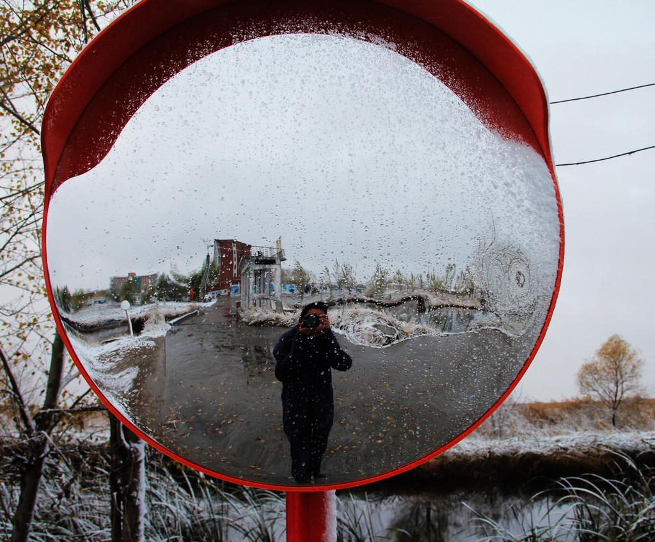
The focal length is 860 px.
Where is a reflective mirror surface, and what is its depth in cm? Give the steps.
Pixel: (295, 238)
Edges: (51, 281), (558, 242)
Span in pixels = √((558 − 51)² + (281 − 242)²) = 508 px
True span ≈ 78.0 cm
Distance from the camera = focal length × true span / span in pixels = 860 × 78.0 / 508 = 132.0 cm
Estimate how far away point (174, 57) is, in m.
1.35
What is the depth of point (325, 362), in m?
1.32
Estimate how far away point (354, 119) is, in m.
1.29
